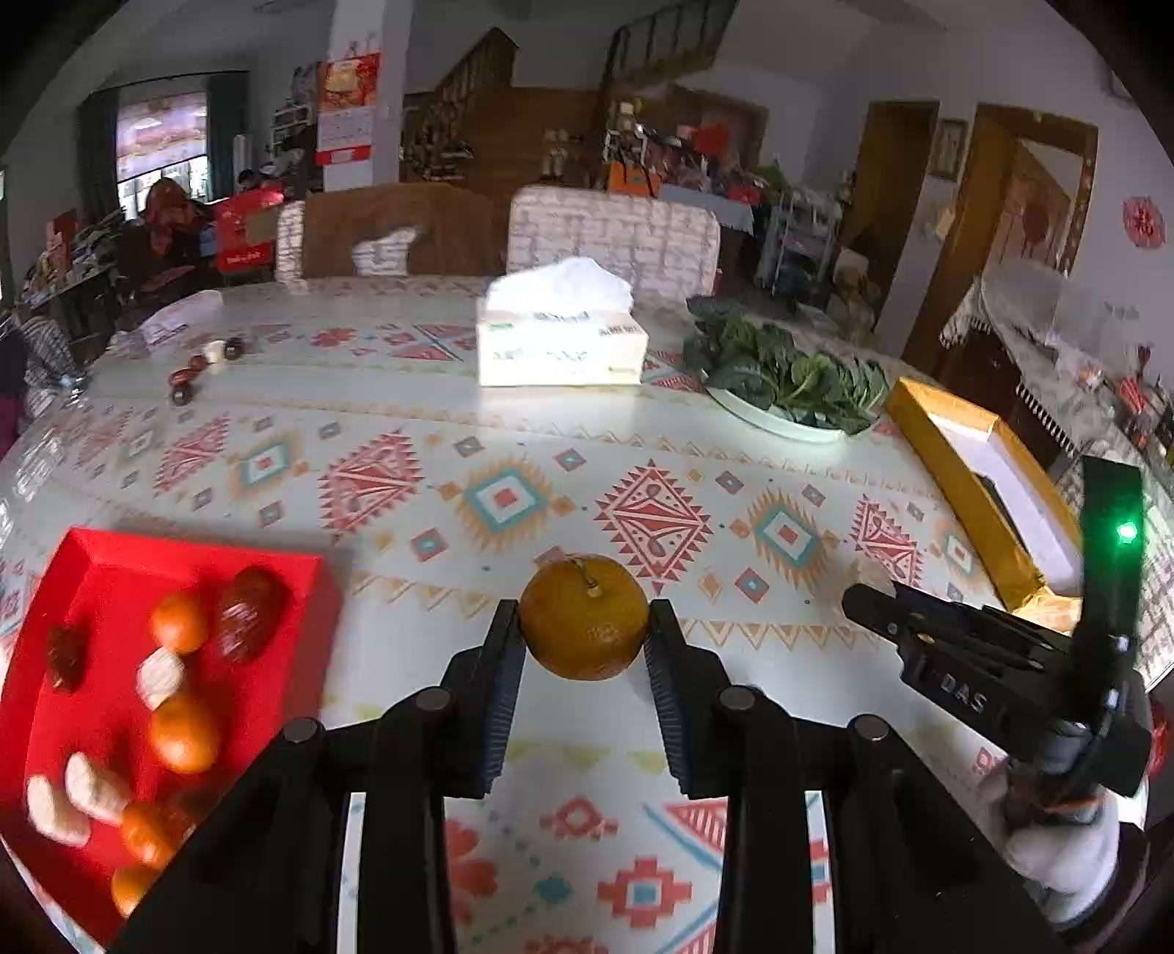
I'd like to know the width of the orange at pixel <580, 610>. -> approximately 32 mm
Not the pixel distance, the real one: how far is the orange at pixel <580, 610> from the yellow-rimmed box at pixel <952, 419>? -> approximately 618 mm
